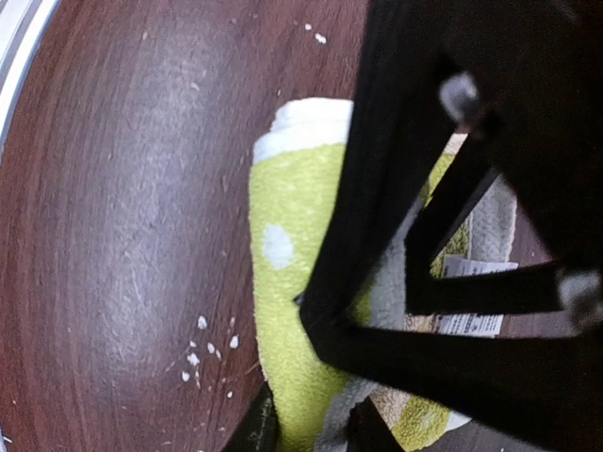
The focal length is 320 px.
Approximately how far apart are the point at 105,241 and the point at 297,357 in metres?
0.078

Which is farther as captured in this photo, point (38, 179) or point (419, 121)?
point (38, 179)

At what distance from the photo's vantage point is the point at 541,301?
0.205 ft

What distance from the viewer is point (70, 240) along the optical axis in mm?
97

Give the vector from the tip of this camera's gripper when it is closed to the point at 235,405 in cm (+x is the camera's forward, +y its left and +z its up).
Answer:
(1.4, 2.9, -1.4)

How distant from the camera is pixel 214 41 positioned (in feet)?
0.343

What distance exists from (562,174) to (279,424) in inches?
3.34

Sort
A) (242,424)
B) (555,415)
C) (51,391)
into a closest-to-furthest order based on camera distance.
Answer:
(555,415) < (242,424) < (51,391)

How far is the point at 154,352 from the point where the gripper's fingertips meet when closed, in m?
0.058

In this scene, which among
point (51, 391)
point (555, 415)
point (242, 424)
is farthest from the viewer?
point (51, 391)

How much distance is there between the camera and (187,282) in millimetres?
104

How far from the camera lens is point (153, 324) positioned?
0.334ft

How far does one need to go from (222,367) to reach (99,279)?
5.6 centimetres

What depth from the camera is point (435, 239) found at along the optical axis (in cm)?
8.3

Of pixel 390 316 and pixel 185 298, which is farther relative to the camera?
pixel 185 298

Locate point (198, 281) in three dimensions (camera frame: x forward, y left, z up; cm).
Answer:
(10.4, 3.7, -2.0)

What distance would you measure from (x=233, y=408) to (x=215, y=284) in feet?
0.162

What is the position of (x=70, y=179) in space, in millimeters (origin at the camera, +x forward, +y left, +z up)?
(96, 89, 17)

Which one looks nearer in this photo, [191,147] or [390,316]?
[390,316]

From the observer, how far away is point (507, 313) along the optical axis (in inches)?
2.76

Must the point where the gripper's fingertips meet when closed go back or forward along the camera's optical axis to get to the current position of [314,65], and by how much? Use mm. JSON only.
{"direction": "forward", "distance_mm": 18}

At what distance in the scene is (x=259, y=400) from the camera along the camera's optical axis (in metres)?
0.079

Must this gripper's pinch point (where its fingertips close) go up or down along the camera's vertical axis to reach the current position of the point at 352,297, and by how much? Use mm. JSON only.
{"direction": "up", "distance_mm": 40}

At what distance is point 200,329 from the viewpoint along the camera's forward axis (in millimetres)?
104

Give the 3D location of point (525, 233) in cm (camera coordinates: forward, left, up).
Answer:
(12.6, -10.3, -0.4)

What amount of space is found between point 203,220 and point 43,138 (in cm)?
7.8

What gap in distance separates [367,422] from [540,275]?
5.5cm
